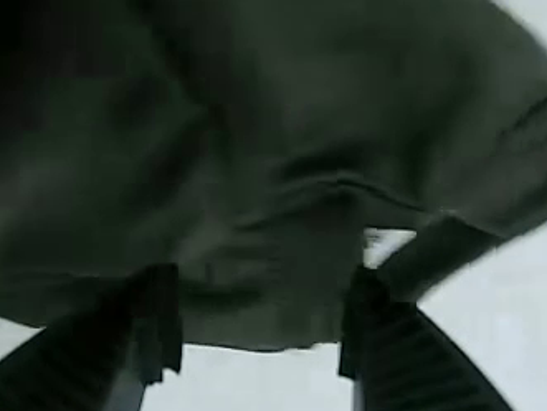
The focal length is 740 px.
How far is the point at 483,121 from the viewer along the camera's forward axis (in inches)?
7.23

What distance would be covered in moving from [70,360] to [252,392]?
10.6 centimetres

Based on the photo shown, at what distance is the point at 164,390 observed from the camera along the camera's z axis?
0.661 ft

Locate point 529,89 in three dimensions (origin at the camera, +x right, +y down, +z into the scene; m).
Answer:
(0.062, -0.028, 0.186)

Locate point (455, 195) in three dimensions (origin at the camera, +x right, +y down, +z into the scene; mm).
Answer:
(45, -3, 187)

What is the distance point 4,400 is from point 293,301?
0.328 ft

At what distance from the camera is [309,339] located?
0.19m

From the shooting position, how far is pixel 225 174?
0.582ft

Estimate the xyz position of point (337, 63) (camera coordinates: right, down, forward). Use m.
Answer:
(0.015, -0.034, 0.179)

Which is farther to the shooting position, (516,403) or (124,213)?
(516,403)

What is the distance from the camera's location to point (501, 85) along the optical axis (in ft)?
0.60

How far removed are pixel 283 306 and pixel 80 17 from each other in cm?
8.6

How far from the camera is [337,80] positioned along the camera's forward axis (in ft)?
0.59

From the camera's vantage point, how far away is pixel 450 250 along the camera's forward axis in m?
0.19

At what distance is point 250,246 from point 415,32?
6.6cm

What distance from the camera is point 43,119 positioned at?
0.17 meters

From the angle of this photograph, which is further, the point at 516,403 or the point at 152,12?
the point at 516,403

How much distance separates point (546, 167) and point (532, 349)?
0.05 m

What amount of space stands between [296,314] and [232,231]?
0.03 meters

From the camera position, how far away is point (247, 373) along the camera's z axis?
0.669 feet
